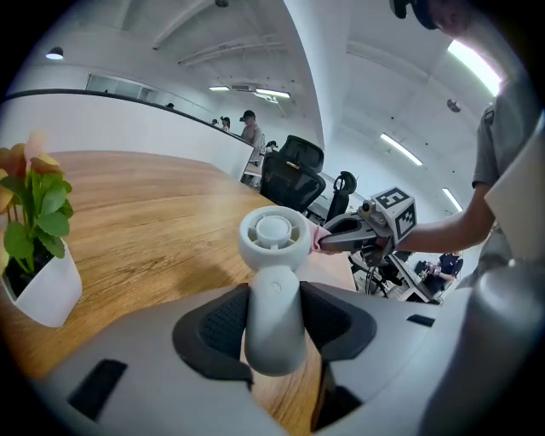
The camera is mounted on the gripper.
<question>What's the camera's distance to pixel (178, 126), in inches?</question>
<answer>19.6 in.</answer>
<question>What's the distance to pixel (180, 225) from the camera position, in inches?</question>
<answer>8.7 in.</answer>
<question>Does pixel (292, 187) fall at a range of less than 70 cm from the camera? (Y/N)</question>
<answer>N.</answer>
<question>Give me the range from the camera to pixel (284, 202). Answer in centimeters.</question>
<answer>103.7 cm.</answer>
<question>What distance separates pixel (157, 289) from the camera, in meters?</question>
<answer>0.112 m.</answer>
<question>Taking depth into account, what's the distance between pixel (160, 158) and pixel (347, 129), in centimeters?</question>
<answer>491.4 cm.</answer>
